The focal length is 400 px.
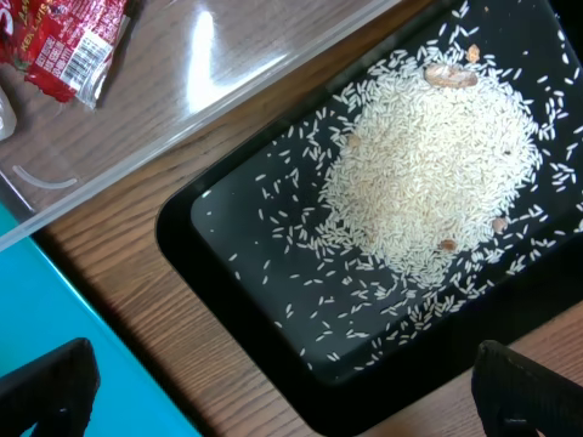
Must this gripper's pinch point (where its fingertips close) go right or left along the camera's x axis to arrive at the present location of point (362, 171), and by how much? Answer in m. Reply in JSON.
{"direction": "right", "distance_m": 0.046}

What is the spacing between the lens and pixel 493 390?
8.7 centimetres

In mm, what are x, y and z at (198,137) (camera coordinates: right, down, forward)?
(-58, -50, 242)

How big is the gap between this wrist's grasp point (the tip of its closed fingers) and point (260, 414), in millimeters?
228

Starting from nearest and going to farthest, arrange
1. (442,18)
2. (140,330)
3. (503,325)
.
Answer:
(442,18) → (503,325) → (140,330)

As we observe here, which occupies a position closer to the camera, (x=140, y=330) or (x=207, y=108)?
(x=207, y=108)

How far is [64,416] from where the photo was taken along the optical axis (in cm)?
8.2

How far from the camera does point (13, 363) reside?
27.1 cm

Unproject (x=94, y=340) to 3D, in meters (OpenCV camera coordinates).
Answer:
(-0.137, 0.085, 0.270)

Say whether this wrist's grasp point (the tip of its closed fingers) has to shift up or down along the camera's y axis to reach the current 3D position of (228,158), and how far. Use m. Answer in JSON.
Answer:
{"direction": "up", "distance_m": 0.072}

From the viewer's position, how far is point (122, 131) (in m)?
0.24

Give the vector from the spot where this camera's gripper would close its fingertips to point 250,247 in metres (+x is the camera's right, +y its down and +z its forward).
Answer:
(-0.024, -0.016, 0.161)

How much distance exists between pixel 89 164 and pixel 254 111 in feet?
0.35

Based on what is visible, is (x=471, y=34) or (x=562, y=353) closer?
(x=471, y=34)

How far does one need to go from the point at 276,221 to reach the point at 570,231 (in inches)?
7.67

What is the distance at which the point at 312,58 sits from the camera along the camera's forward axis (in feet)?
0.76

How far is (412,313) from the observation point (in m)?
0.27

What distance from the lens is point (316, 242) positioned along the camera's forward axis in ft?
0.84

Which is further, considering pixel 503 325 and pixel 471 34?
pixel 503 325

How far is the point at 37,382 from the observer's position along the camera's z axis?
72 millimetres

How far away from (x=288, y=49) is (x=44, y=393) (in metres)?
0.21

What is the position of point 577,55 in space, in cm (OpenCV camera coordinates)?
(17.1, -9.8, 23.6)

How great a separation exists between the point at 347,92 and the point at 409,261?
0.12m

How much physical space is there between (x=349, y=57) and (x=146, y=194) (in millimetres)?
151

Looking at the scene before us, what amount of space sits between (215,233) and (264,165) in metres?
0.05

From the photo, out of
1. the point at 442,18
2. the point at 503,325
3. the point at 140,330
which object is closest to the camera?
the point at 442,18

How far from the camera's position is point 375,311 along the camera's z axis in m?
0.27
